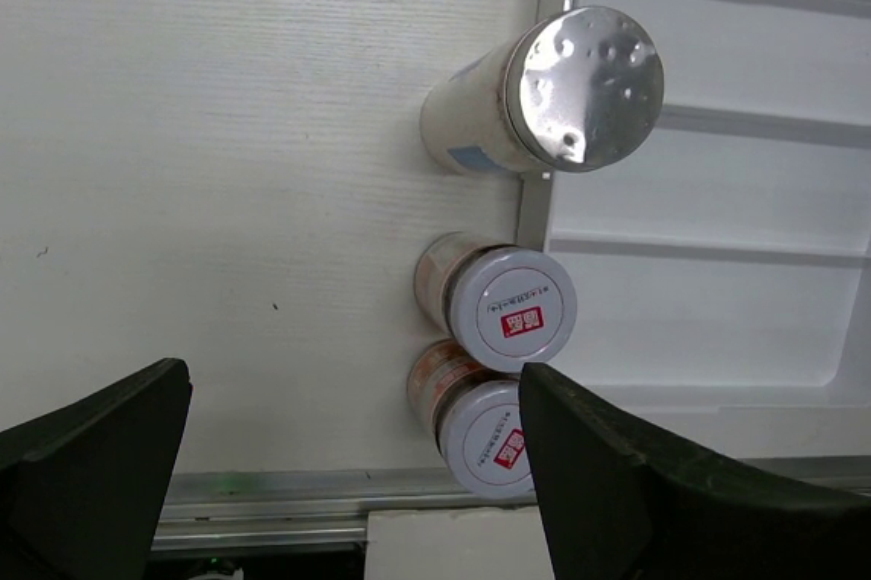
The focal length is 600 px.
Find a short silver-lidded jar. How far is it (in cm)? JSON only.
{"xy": [564, 96], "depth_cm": 21.4}
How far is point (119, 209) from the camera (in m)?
0.34
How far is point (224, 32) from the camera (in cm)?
32.8
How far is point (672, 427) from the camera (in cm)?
42.8
